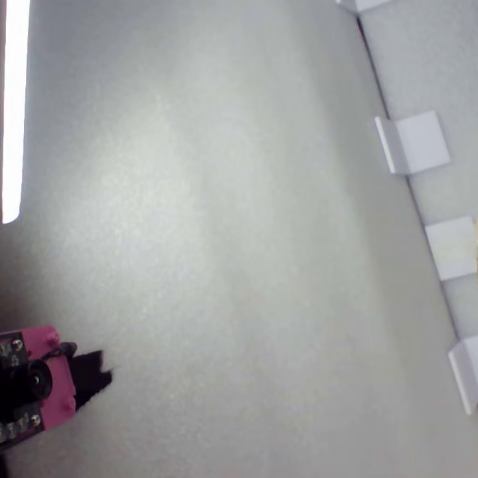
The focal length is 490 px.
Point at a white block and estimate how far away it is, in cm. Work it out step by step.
Pixel: (450, 234)
Edge pixels: (448, 221), (461, 275)
Size in pixels = √((461 − 448)² + (275 − 221)²) = 56 px
Actual size ≈ 7.5 cm
Distance from the camera = focal length × actual size / size in pixels = 490 × 7.5 / 56 = 65.6 cm
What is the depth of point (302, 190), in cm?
53.0
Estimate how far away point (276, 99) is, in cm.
53.5
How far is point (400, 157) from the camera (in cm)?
66.8
